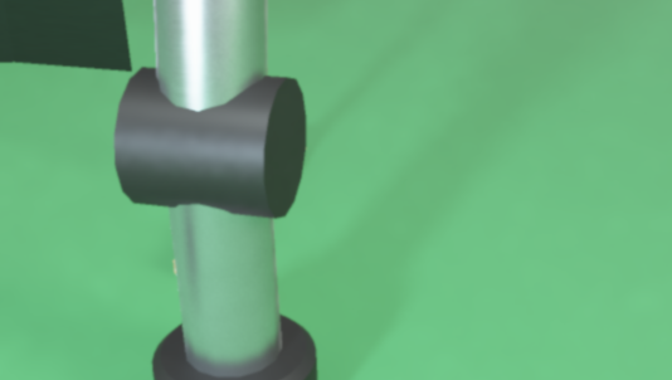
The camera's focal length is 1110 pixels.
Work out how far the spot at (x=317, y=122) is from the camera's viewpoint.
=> Around 764 millimeters.
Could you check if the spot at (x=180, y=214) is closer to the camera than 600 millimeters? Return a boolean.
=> True
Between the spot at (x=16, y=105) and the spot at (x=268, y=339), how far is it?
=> Around 424 millimeters.
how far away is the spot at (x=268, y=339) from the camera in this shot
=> Around 460 millimeters.
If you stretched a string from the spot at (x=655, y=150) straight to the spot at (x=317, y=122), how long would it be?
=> Around 221 millimeters.
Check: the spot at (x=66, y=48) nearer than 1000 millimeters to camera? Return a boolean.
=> True
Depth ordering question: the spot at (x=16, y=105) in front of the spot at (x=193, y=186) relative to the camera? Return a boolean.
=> False
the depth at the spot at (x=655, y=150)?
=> Around 710 millimeters.
